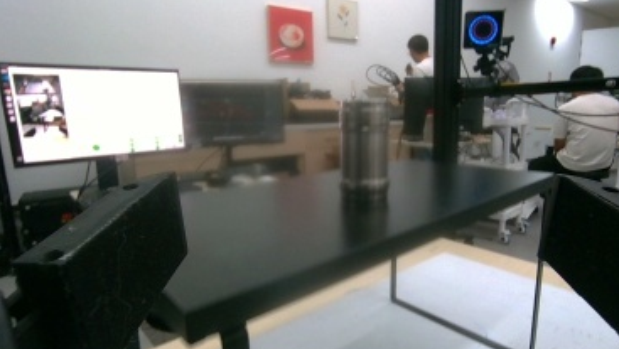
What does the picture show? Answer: A shiny metal cylinder stands on a black raised surface between two dark gripper fingers, with monitors and two people in the room behind.
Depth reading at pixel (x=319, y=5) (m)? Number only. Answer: 3.45
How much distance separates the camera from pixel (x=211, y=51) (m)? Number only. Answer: 2.99
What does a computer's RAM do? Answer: Holds data temporarily while in use
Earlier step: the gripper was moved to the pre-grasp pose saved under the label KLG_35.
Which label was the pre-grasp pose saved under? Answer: The pre-grasp pose was saved under the label KLG_35.
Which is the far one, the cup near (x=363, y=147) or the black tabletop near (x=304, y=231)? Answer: cup
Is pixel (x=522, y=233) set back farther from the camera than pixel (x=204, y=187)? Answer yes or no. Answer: Yes
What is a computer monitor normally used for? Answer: Viewing
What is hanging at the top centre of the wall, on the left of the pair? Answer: A red framed picture
